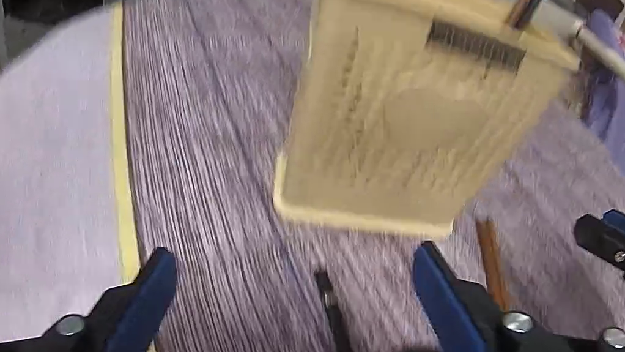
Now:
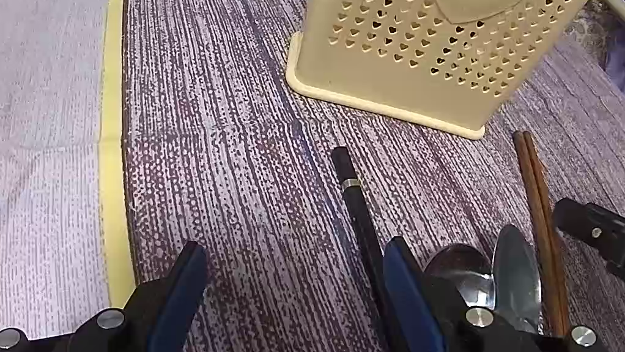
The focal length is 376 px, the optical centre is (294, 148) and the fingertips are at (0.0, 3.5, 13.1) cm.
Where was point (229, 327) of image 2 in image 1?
out of view
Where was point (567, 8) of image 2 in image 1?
[523, 120]
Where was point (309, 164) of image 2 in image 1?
[295, 285]
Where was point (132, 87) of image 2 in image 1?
[142, 219]
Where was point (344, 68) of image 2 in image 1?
[322, 195]
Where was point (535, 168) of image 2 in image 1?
[496, 258]
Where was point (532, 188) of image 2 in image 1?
[495, 276]
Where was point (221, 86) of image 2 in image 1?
[218, 215]
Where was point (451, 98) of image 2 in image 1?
[419, 206]
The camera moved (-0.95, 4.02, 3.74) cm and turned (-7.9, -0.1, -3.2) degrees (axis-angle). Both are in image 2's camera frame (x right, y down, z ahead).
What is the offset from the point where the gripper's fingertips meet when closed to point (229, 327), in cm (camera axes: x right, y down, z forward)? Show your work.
Match in image 1: out of view, so can't triangulate
Depth: about 12.1 cm
Right of the camera: about -2.3 cm
Down from the camera: about 6.3 cm
From the fingertips = (right, down, depth) - fingertips = (-2.3, 6.3, 12.1) - (0.0, 3.5, 13.1) = (-2.3, 2.8, -1.0) cm
If I closed now, would that point be between the fingertips? no
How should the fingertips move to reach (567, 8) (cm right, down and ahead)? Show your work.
Match in image 1: (523, 120)
Lens distortion: too large to triangulate
Depth: about 14.2 cm
Right of the camera: about 13.7 cm
Down from the camera: about -7.0 cm
From the fingertips = (right, down, depth) - fingertips = (13.7, -7.0, 14.2) - (0.0, 3.5, 13.1) = (13.7, -10.5, 1.1) cm
If I closed now, would that point be between the fingertips? no
